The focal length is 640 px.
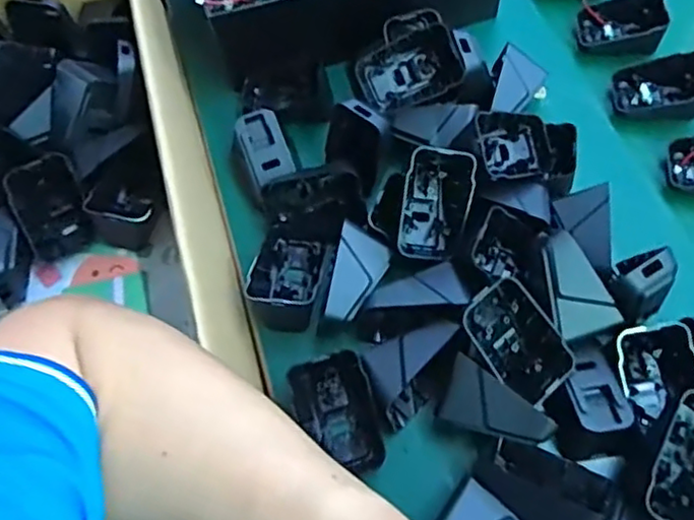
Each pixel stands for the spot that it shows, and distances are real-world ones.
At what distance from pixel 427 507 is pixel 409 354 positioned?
8.4 cm

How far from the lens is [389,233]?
0.421 metres

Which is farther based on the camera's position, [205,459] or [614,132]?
[614,132]

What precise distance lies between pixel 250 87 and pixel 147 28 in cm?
8.9

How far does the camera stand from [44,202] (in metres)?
0.466

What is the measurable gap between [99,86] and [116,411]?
268 mm

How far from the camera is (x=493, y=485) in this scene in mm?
375

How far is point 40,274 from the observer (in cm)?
46.5

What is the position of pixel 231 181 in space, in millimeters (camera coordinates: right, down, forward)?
(-85, -60, 477)

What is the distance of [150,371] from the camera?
0.278 m

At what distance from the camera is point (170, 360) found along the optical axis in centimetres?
28.2

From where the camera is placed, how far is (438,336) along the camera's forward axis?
0.385 m

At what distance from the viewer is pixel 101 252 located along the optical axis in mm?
471

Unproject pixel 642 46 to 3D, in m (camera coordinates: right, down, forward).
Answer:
(0.244, -0.176, 0.500)

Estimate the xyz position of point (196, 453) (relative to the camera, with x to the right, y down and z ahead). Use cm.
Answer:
(-5.7, 7.3, 26.5)

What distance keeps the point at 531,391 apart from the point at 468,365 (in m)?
0.044

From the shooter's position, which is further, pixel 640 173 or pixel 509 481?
pixel 640 173

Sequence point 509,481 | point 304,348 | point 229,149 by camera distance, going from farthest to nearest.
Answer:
1. point 229,149
2. point 304,348
3. point 509,481

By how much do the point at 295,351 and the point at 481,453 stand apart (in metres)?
0.131

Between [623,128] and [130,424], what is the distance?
41.3 centimetres

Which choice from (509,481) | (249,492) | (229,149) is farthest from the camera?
(229,149)

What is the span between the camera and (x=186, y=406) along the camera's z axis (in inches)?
10.63

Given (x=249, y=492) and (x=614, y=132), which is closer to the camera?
(x=249, y=492)
